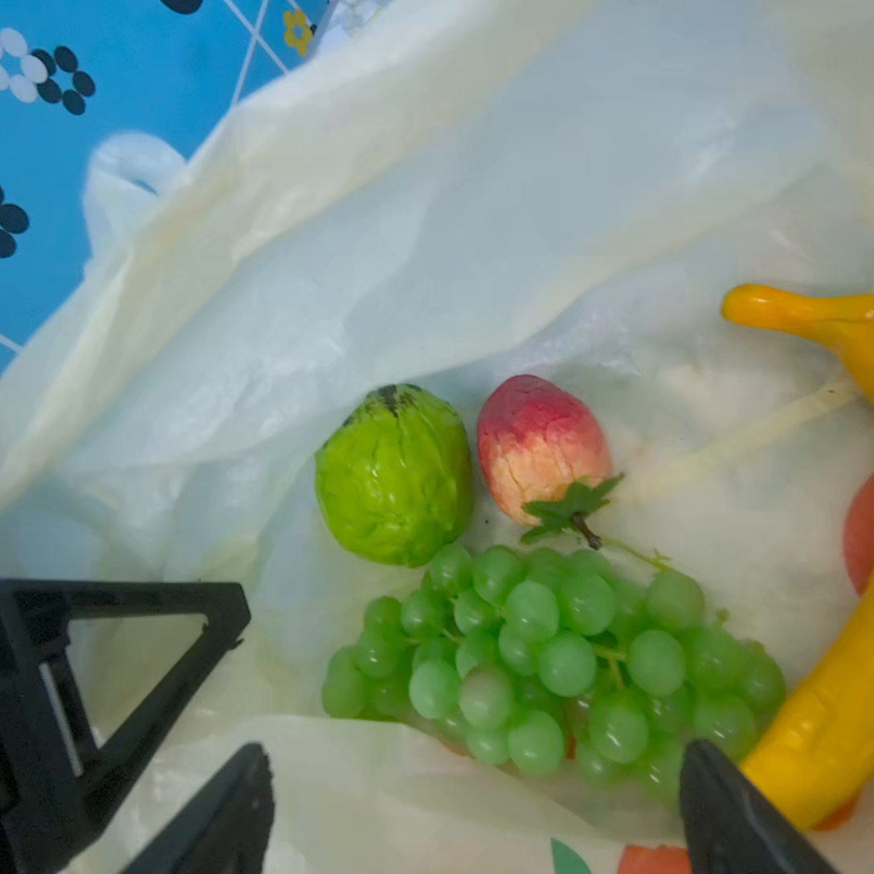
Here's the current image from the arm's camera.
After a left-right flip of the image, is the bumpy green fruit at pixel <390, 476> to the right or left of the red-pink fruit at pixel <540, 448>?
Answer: Right
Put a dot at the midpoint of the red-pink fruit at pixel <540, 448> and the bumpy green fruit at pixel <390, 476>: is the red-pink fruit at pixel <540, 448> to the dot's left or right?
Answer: Right
